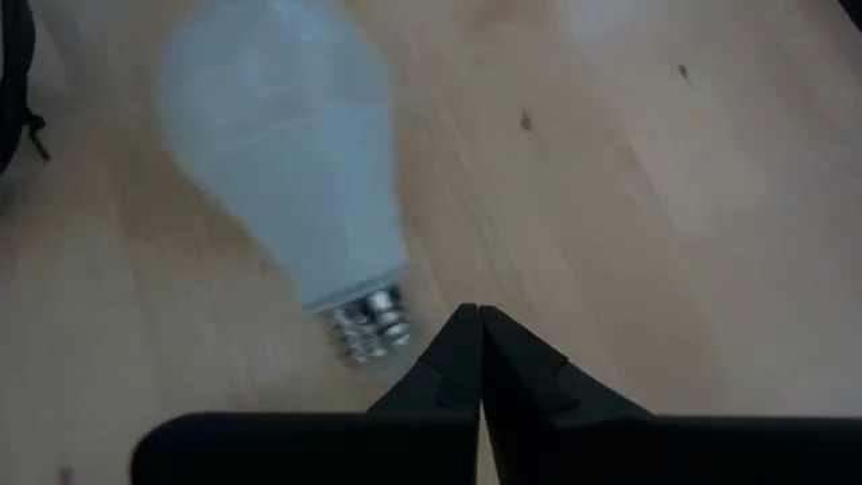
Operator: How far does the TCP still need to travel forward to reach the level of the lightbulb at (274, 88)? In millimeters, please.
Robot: approximately 17 millimeters
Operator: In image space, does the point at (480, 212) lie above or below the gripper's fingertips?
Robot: above
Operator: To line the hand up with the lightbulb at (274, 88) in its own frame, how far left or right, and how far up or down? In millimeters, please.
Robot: 49 millimeters to the left, then 54 millimeters up
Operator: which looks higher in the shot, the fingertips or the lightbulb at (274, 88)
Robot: the lightbulb at (274, 88)
